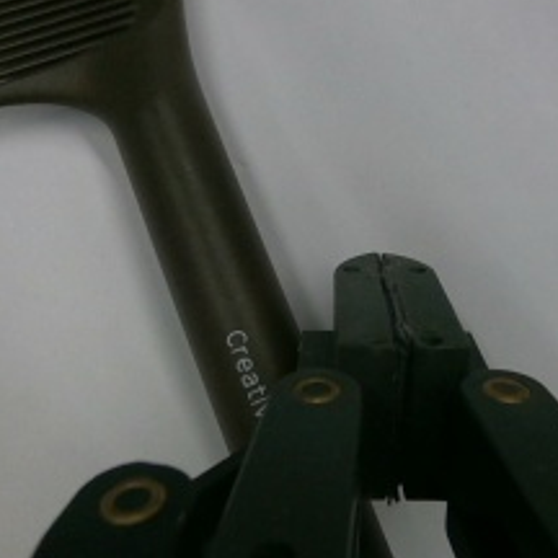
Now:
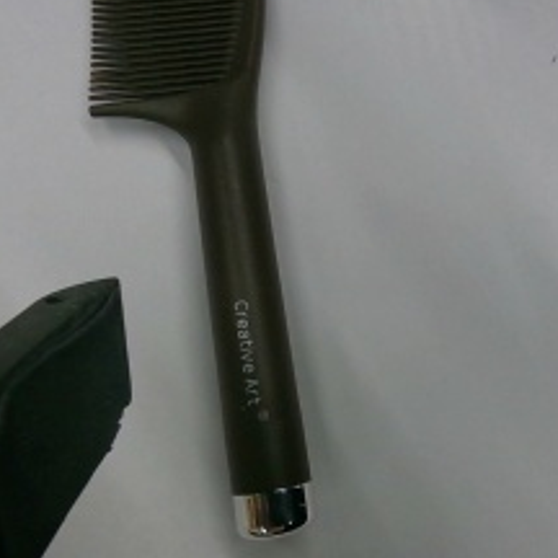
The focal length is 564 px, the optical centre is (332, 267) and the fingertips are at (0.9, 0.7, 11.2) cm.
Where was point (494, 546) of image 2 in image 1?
out of view
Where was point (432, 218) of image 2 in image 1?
[458, 205]
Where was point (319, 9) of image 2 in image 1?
out of view
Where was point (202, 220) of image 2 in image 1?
[151, 227]
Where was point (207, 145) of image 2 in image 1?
[134, 118]
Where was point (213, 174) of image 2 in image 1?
[151, 156]
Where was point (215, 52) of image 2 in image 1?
out of view
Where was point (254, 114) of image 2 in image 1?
[191, 66]
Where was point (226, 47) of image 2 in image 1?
out of view
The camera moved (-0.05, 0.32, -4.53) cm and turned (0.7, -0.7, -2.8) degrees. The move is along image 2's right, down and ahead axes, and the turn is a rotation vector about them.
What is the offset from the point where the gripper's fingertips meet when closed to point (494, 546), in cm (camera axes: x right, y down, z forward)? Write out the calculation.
In image 1: out of view, so can't triangulate
Estimated depth ≈ 15.0 cm
Right of the camera = (x − centre x) × depth / focal length = (494 − 332) × 15.0 / 564 = 4.3 cm
Down from the camera = (y − centre y) × depth / focal length = (546 − 267) × 15.0 / 564 = 7.4 cm
From the fingertips = (right, down, depth) − fingertips = (4.3, 7.4, 15.0) − (0.9, 0.7, 11.2) = (3.4, 6.7, 3.8) cm
Would closing now pinch that exact spot? no
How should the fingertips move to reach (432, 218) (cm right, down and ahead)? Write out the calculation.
In image 1: (458, 205)
Lens distortion: small
Corrected for the turn = (458, 205) rotated by (-0.7, 0.7, 2.8) degrees = (468, 218)
Disparity in x = 468 − 432 = 36 px
Pixels from centre = 468 − 332 = 136 px
Depth = (focal length × move right − pixels from centre × move ahead) / disparity = (564 × (-0.05) − 136 × (-4.53)) / 36 = (-28.2 − (-616.08)) / 36 = 587.88 / 36 = 16.3 cm
Right of the camera = (x − centre x) × depth / focal length = (432 − 332) × 16.3 / 564 = 2.9 cm
Down from the camera = (y − centre y) × depth / focal length = (218 − 267) × 16.3 / 564 = -1.4 cm
From the fingertips = (right, down, depth) − fingertips = (2.9, -1.4, 16.3) − (0.9, 0.7, 11.2) = (2.0, -2.1, 5.1) cm
Would closing now pinch that exact spot? no
